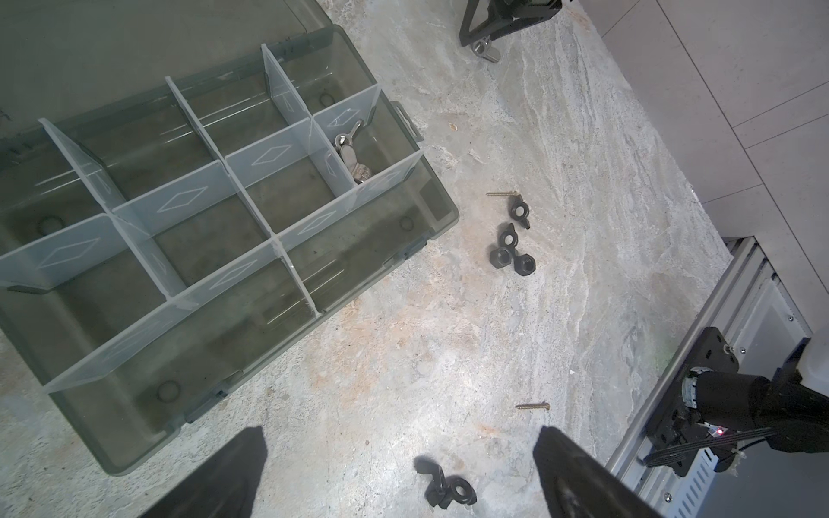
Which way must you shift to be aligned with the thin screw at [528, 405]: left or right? I'd say right.
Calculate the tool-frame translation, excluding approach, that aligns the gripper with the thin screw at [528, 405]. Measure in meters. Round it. Shift 0.14m right and 0.17m down.
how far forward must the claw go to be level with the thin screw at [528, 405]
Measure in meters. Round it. That'd be 0.16m.
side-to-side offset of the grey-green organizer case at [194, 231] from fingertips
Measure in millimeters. Approximately 169mm left.
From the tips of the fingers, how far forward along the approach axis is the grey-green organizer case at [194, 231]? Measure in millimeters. 173mm in the pointing direction.
